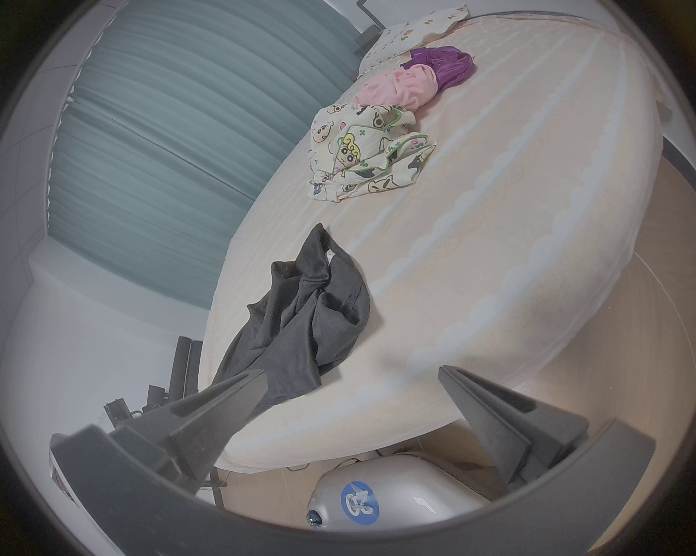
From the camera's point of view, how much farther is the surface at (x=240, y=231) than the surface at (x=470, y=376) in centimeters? 106.6 centimetres
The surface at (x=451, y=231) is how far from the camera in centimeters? 14.1 centimetres
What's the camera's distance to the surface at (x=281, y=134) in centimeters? 121.9 centimetres
